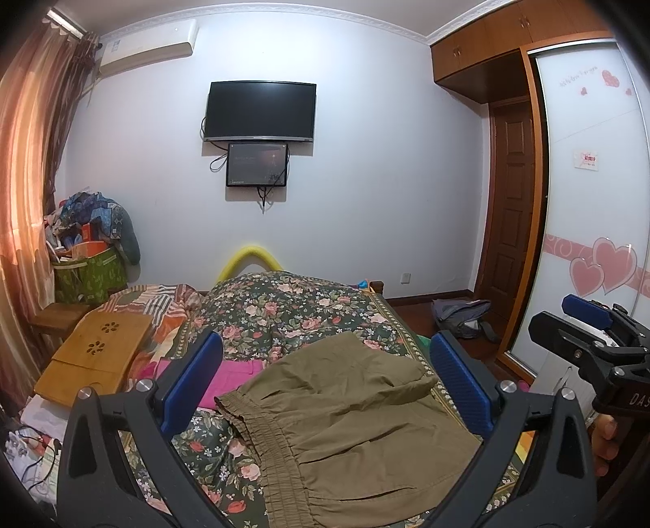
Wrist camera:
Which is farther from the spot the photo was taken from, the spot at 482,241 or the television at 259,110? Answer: the spot at 482,241
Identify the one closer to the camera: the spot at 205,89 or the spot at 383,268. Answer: the spot at 205,89
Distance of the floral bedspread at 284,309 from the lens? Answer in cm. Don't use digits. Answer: eighty-one centimetres
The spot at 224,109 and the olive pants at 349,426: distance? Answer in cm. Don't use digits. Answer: one hundred seventy-four centimetres
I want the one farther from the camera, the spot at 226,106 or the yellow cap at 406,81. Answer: can't see any yellow cap
